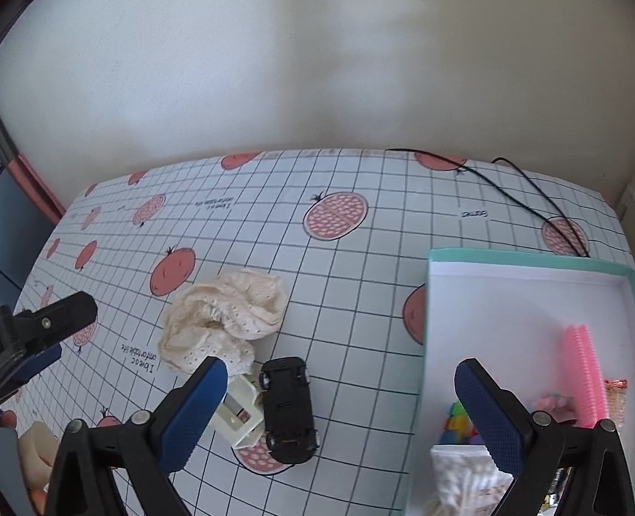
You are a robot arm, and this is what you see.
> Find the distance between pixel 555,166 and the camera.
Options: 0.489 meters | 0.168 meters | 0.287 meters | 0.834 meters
0.287 meters
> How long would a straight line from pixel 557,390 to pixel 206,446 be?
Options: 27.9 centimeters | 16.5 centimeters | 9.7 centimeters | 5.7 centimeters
27.9 centimeters
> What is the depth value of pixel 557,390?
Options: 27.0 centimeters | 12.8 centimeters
12.8 centimeters
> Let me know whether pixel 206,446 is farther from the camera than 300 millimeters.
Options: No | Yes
No
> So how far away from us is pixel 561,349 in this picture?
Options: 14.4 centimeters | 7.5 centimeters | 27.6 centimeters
14.4 centimeters
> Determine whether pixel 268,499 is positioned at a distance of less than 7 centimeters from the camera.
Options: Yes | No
No
